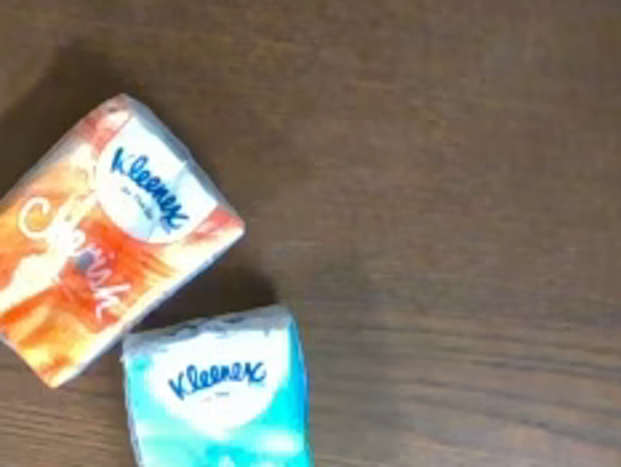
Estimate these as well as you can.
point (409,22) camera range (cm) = 27
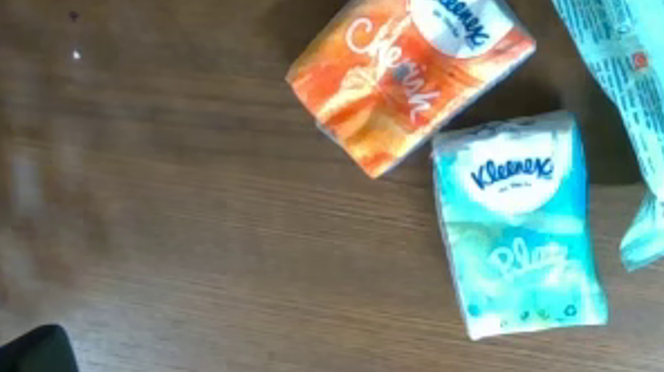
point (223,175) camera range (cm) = 30
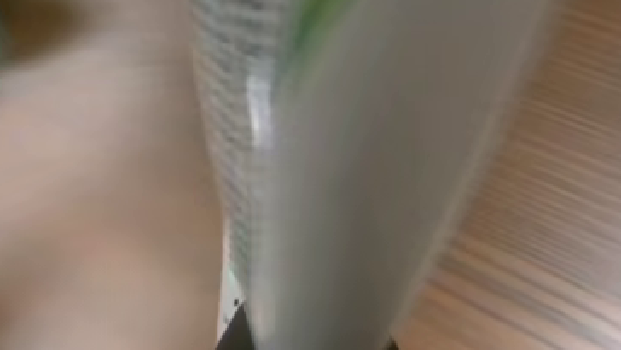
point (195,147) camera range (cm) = 21
